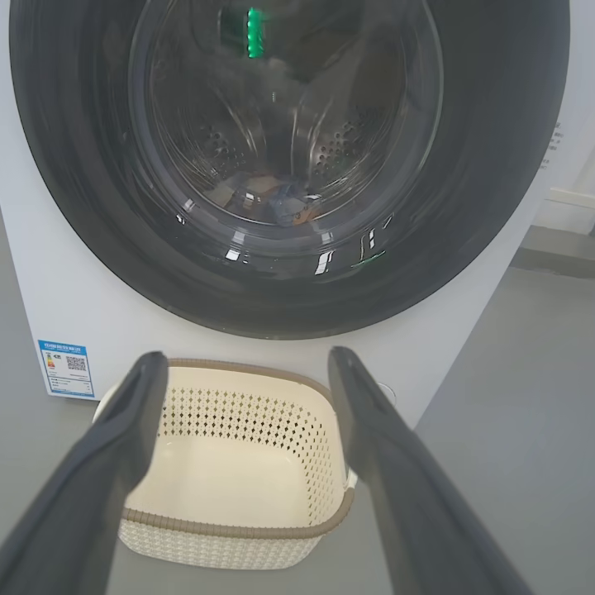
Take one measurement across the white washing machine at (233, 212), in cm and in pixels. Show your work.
Real size: about 55.9 cm
Edge pixels: (2, 212), (534, 212)
Apparent size = 534 - 2 = 532 px
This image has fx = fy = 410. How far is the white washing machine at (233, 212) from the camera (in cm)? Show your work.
Distance from the camera = focal length * real size / apparent size = 410 * 55.9 / 532 = 43.1 cm
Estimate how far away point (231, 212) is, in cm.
45.7
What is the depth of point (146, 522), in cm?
36.1
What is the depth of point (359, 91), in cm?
39.0
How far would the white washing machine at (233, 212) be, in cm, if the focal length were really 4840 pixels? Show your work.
Distance from the camera = focal length * real size / apparent size = 4840 * 55.9 / 532 = 508.6 cm
